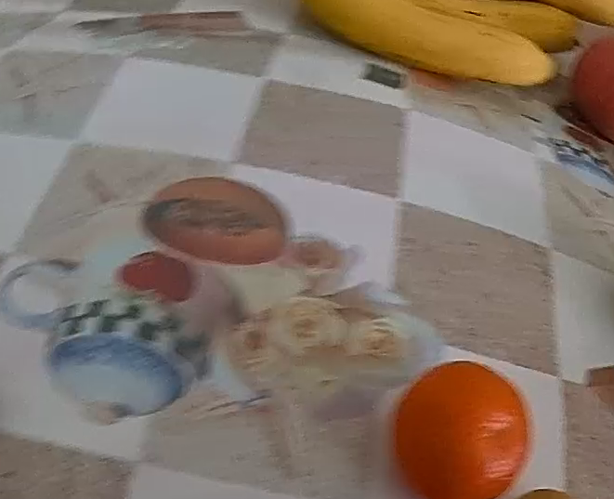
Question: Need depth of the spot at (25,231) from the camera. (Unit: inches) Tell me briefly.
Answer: Estimated at 7.6 inches.

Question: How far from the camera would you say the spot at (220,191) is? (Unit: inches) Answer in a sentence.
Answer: That's 8.5 inches.

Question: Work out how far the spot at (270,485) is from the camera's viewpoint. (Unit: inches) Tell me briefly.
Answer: 5.8 inches, roughly.

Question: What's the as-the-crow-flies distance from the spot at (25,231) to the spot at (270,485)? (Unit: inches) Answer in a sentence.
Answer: They're about 5.0 inches apart.

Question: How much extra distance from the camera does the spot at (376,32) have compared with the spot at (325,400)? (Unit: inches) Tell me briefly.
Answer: Estimated 4.9 inches.

